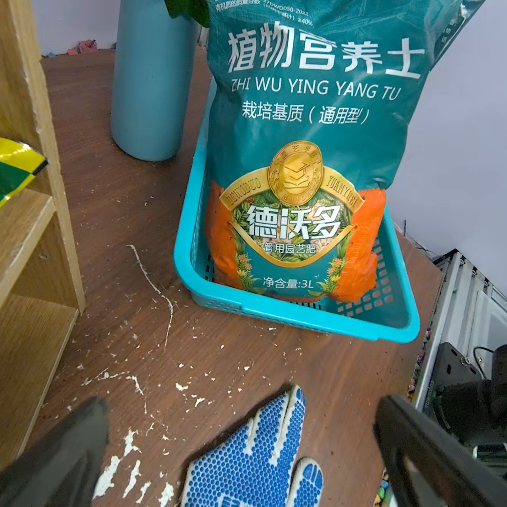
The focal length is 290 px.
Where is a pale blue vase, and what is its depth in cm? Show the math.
Position in the image: (151, 87)
Endpoints: (114, 75), (190, 84)
Span in the image = sqrt((190 - 114)^2 + (84 - 75)^2) = 77 px
Physical span: about 8.8 cm
Depth = focal length * physical span / span in the image = 290 * 8.8 / 77 = 33.1 cm
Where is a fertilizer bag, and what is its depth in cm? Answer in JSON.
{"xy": [298, 145], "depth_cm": 24.1}
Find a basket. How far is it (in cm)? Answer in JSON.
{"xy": [289, 314], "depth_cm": 25.2}
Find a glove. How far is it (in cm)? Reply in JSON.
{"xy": [258, 451], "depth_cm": 26.7}
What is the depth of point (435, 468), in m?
0.07
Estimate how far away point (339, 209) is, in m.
0.26
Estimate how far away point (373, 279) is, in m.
0.32
